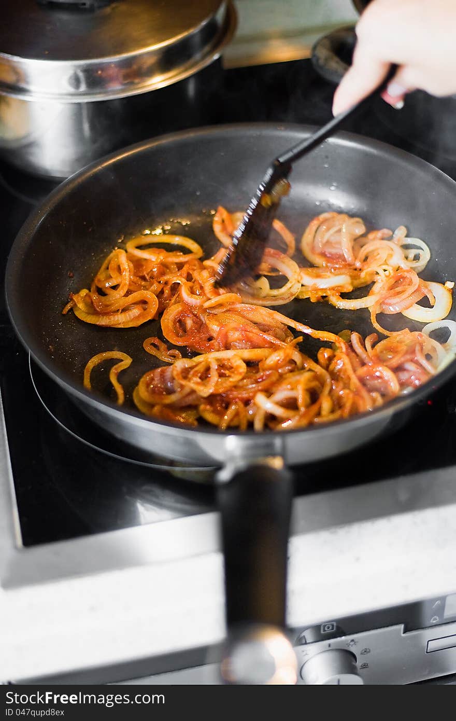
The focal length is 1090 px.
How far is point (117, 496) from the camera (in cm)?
75.2
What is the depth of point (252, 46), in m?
1.160
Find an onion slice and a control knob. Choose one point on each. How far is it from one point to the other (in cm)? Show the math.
Onion slice: at (435, 309), depth ≈ 88.0 cm
Control knob: at (331, 668), depth ≈ 76.1 cm
Difference across the image ≈ 27.3 cm
Depth difference = 88.0 - 76.1 = 11.9 cm
Distance = √(difference across the image² + depth difference²) = √(27.3² + 11.9²) = 29.8 cm
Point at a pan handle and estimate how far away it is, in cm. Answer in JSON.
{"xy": [256, 571], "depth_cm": 65.1}
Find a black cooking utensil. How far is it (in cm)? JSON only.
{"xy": [271, 197], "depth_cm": 85.3}
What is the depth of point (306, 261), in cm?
95.4
